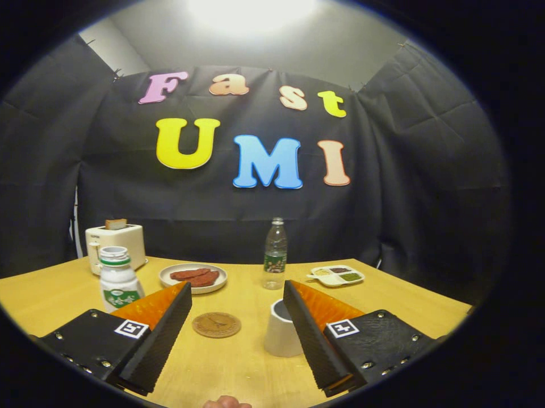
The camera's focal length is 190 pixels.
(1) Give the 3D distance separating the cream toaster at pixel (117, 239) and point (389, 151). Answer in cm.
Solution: Roughly 128.0 centimetres in a straight line.
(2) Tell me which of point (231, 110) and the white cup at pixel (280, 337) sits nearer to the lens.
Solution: The nearer one is the white cup at pixel (280, 337).
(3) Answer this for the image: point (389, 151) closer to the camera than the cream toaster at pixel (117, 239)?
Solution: No
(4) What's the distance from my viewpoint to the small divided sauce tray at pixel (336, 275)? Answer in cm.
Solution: The depth is 55.7 centimetres.
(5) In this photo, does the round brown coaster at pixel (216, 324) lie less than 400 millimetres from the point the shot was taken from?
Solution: Yes
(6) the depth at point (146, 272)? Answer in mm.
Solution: The camera is 442 millimetres from point (146, 272).
